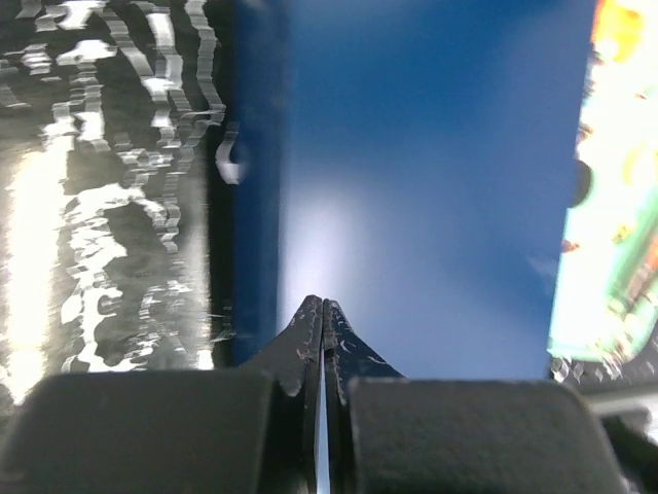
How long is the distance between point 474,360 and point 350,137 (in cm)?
16.5

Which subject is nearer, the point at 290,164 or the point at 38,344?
the point at 290,164

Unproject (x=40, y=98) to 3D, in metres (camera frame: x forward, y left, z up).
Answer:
(0.206, 0.151, 0.079)

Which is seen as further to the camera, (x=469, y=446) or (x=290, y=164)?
(x=290, y=164)

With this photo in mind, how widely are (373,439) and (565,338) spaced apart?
1.659 feet

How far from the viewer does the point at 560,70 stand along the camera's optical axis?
0.789 feet

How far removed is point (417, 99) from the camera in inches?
7.77

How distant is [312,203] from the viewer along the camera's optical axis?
7.25 inches

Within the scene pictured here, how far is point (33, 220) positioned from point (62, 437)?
23.4 centimetres

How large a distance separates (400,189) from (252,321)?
0.424ft

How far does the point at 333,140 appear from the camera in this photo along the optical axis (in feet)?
0.598

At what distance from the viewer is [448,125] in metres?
0.209

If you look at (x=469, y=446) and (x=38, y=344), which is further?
(x=38, y=344)

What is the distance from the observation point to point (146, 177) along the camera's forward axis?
0.235m

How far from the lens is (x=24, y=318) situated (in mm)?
223

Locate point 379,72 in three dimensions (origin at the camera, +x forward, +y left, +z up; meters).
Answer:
(0.185, -0.023, 0.082)

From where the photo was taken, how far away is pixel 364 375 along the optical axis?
78 mm

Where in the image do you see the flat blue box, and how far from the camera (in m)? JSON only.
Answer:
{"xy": [432, 185], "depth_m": 0.212}
